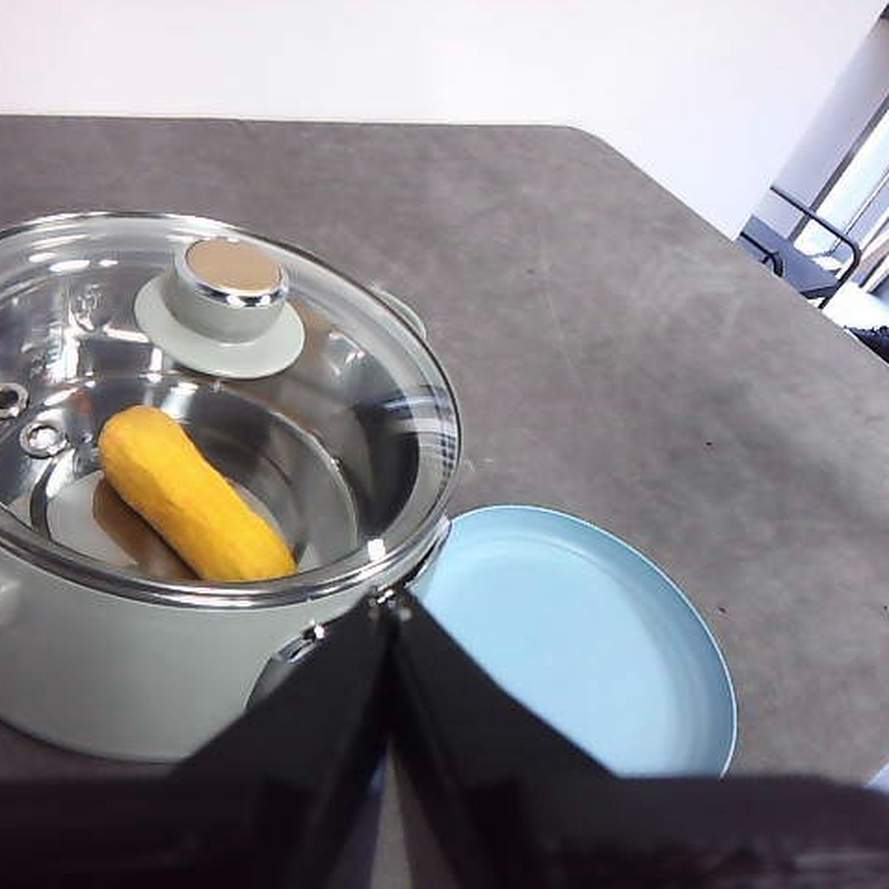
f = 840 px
fingertip-to-corn at x=198, y=495 distance: 25.8 centimetres
